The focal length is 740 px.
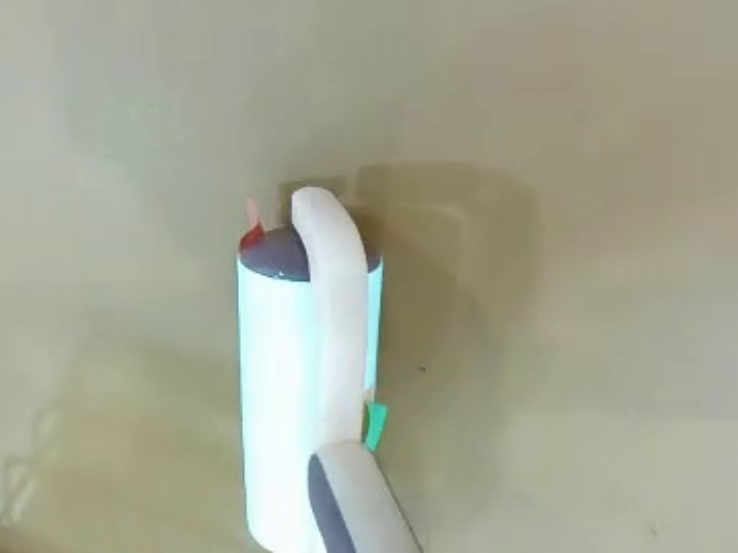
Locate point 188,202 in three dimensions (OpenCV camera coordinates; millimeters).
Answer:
(-57, -24, 231)

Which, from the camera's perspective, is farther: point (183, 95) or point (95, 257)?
point (95, 257)

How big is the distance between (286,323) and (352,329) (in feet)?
0.055

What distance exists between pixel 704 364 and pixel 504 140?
0.088 metres

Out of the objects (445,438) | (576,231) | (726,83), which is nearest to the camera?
(726,83)

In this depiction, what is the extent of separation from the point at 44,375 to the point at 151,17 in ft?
0.487

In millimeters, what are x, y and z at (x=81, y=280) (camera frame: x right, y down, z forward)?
(-103, 0, 254)

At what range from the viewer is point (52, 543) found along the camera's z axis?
31.3cm

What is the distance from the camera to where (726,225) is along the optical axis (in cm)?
18.8

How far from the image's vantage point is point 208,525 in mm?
280

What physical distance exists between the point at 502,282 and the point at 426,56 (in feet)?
0.222

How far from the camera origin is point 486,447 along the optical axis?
234mm

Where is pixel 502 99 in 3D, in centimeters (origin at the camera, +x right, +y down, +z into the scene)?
(3.6, -4.8, 19.4)

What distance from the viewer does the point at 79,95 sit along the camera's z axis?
0.746ft

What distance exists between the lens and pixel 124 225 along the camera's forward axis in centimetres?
24.1

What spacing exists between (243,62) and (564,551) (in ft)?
0.631

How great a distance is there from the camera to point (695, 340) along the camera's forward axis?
0.202m

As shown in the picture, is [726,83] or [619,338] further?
[619,338]

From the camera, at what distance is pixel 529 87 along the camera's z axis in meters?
0.191

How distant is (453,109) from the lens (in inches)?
7.81

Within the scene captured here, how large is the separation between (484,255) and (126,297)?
0.410 feet

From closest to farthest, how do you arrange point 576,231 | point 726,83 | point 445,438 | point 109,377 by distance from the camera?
point 726,83
point 576,231
point 445,438
point 109,377
